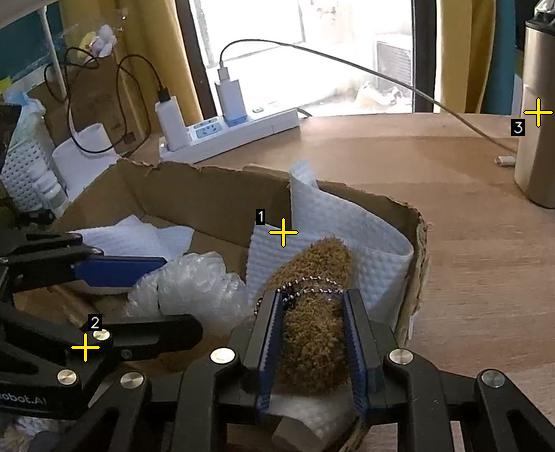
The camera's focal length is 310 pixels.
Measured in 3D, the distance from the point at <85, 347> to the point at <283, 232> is 11.2 centimeters.
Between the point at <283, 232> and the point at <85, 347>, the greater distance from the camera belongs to the point at <283, 232>.
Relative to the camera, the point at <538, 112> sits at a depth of 16.1 centimeters.
